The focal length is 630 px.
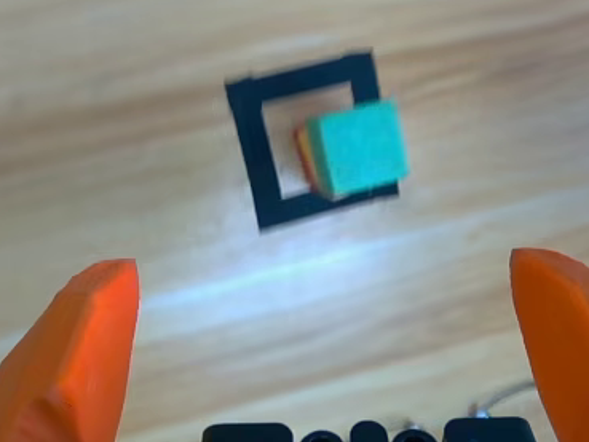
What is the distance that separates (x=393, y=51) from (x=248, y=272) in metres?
0.180

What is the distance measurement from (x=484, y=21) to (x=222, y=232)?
23.1cm

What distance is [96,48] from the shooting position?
40.2 centimetres

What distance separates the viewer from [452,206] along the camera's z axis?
45.1 centimetres

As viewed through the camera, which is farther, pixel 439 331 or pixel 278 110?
pixel 439 331

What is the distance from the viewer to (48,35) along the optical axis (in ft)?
1.304

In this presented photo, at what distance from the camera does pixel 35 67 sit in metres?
0.398

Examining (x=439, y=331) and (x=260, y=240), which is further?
(x=439, y=331)

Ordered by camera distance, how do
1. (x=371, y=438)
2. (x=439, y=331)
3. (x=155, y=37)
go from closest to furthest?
(x=371, y=438) < (x=155, y=37) < (x=439, y=331)

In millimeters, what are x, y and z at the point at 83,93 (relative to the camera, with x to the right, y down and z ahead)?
(-135, -82, 404)

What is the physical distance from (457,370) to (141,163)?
0.898 feet

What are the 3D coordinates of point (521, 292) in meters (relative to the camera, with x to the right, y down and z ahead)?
(0.048, 0.015, 0.132)

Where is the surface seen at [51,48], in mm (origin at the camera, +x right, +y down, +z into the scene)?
(-154, -109, 398)

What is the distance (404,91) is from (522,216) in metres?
0.127

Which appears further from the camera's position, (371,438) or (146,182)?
(146,182)

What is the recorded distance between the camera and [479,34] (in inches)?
17.23

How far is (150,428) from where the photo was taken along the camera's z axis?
1.437ft

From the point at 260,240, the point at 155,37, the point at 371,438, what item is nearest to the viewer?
the point at 371,438

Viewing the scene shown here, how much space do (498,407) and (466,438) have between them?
0.437 meters

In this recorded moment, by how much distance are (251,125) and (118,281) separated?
1.012 ft

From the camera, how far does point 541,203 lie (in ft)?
1.511

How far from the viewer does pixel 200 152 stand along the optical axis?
1.378 ft

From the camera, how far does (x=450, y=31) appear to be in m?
0.434
